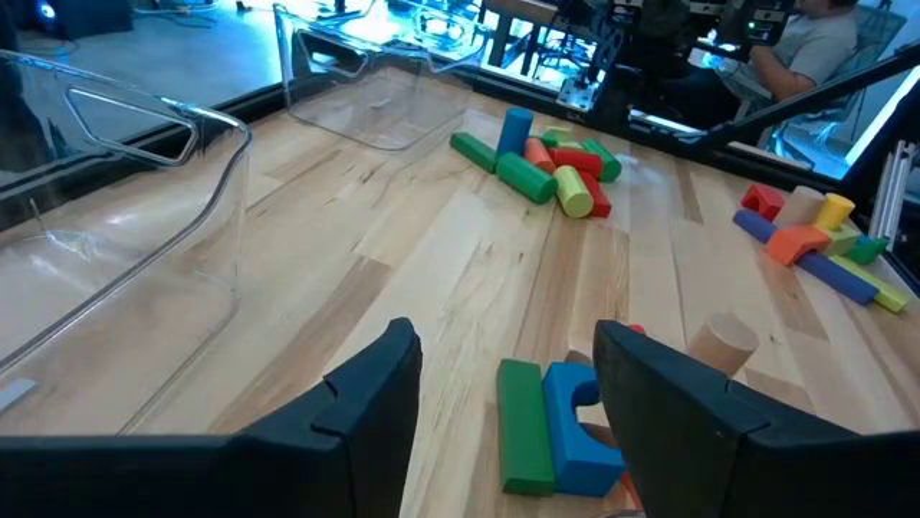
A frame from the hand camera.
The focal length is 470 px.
Query: If the arms must not cross, with one working from the image's left and the other from its right, which object goes to the left arm, the green bar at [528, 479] or the wooden cylinder at [723, 344]?
Result: the green bar
Query: If a zoomed-in crop is centered on the green bar and I want it on the wooden cylinder at [723, 344] instead, which way do I slide the crop, left or right?
Result: right
